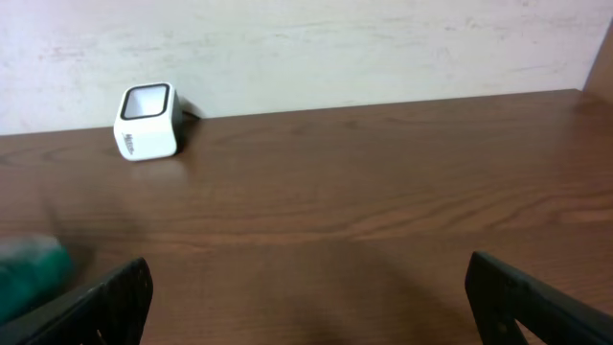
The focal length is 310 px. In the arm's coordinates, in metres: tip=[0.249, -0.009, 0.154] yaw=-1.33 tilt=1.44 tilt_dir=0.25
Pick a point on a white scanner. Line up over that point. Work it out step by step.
White scanner: pixel (147, 121)
Spot straight below the gripper: below the picture
Gap right in the picture ≈ -0.242 m
Gap up in the picture ≈ 0.360 m
Picture right, in the arm's axes = (cos(yaw), sin(yaw)) = (cos(-1.33), sin(-1.33)) = (0.238, -0.971)
Picture up, in the arm's axes = (-sin(yaw), cos(yaw)) = (0.971, 0.238)
Move = gap right · picture right + gap up · picture up = -0.242 · (0.238, -0.971) + 0.360 · (0.971, 0.238) = (0.292, 0.321) m
Target = tip + move = (0.249, -0.009) + (0.292, 0.321) = (0.541, 0.312) m
Distance to move = √(0.292² + 0.321²) = 0.434 m
Lined up to begin with (within 0.02 m)? 0.434 ≥ 0.02, so no
